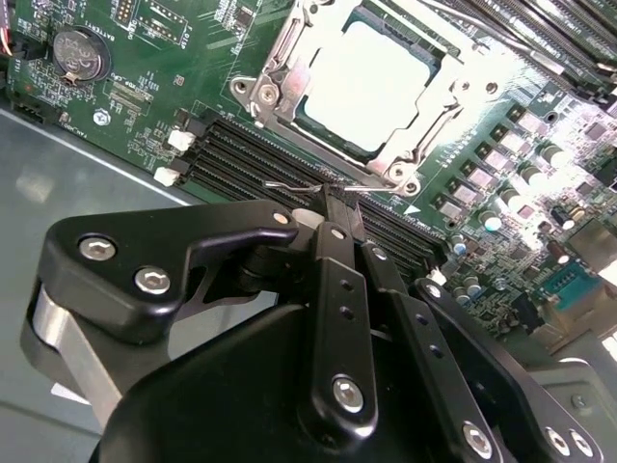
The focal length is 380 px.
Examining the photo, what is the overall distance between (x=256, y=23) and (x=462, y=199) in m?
0.122

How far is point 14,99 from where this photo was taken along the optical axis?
6.87 inches

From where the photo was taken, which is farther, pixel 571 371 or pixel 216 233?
pixel 571 371

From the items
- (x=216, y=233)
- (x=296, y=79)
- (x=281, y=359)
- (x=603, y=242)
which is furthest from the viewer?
(x=603, y=242)

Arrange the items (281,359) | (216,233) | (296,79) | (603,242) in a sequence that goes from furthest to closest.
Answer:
(603,242) → (296,79) → (216,233) → (281,359)

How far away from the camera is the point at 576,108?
166 mm

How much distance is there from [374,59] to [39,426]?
0.164m

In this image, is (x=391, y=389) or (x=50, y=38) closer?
(x=391, y=389)

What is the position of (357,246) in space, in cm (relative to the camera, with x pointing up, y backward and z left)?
(-0.6, -13.0, -1.7)

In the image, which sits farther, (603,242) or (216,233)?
(603,242)

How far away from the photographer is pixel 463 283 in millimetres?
220

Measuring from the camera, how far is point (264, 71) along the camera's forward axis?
16.1cm

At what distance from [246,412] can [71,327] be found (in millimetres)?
37

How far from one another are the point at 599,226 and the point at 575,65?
83 mm

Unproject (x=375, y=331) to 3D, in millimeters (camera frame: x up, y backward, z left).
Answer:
(-26, -97, -17)

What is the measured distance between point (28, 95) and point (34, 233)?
0.080m

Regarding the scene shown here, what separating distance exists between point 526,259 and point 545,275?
0.017 m

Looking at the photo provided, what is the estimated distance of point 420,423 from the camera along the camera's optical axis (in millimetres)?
71

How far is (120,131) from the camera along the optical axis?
0.185 metres

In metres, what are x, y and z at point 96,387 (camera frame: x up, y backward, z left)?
(-0.028, -0.067, 0.037)

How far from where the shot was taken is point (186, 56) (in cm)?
16.5

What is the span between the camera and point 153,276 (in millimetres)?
74

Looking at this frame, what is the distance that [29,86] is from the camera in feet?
0.576
